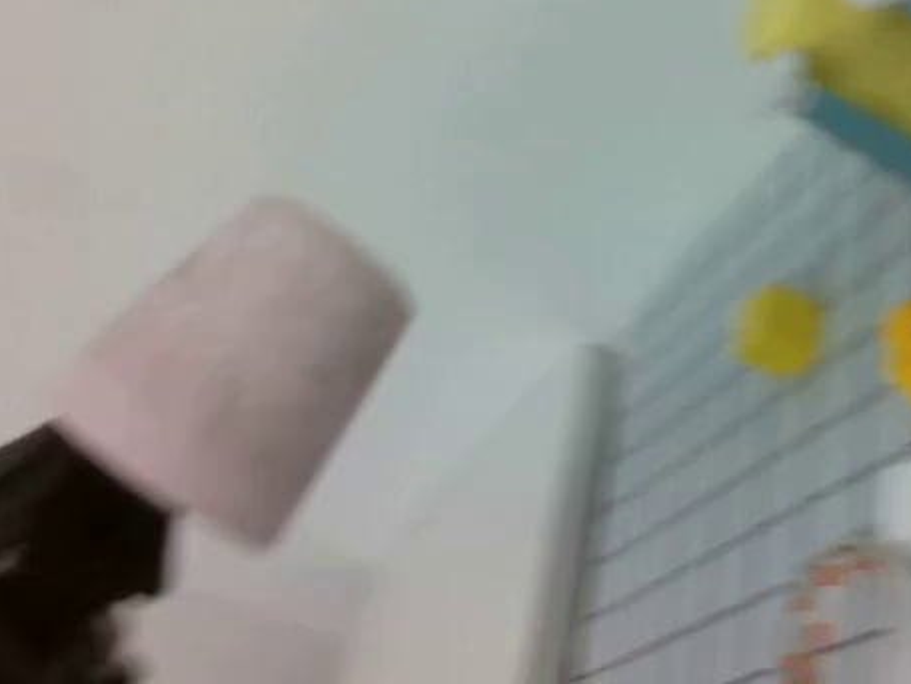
Need depth of the yellow cube near (778, 325) from the camera. Answer in a sentence.
Measured from the camera, the yellow cube near (778, 325) is 624 mm away.
How much jaw opening does the yellow cube near (778, 325) require? Answer in a sentence.
The breadth of the yellow cube near (778, 325) is about 45 mm.
